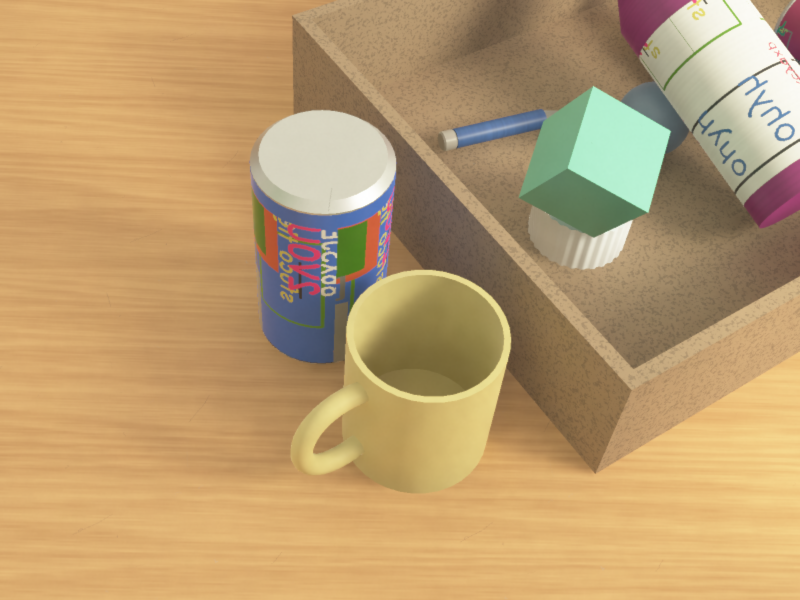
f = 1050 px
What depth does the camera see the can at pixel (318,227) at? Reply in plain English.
Roughly 0.462 metres.

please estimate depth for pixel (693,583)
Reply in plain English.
About 0.488 metres from the camera.

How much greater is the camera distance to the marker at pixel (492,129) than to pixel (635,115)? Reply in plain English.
Close to 0.111 metres.

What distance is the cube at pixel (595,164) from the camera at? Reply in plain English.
I'd say 0.523 metres.

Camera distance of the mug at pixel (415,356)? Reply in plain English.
0.538 metres or so.

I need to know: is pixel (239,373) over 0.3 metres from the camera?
yes

